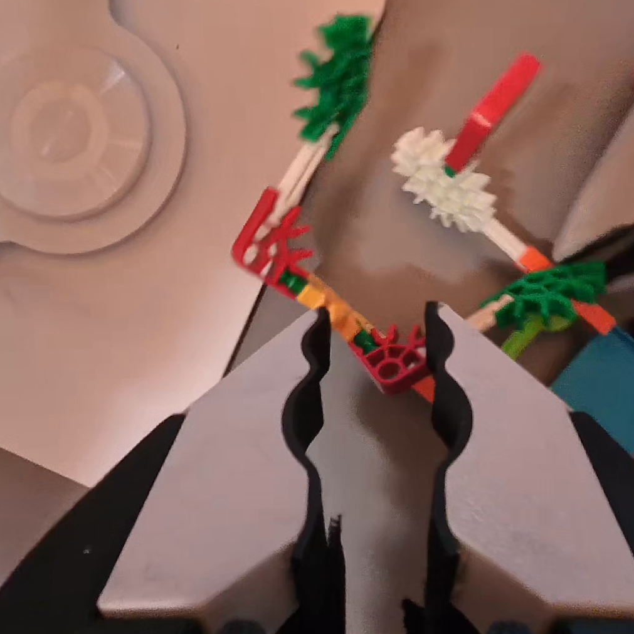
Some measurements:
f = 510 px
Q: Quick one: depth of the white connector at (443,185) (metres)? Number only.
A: 0.162
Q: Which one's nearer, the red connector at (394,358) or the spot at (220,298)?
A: red connector at (394,358)
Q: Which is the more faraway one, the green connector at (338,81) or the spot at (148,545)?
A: green connector at (338,81)
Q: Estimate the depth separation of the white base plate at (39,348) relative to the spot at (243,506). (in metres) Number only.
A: 0.124
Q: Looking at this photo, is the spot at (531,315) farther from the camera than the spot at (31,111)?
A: Nope
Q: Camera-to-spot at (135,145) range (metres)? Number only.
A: 0.192
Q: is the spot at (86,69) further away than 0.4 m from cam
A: Nope
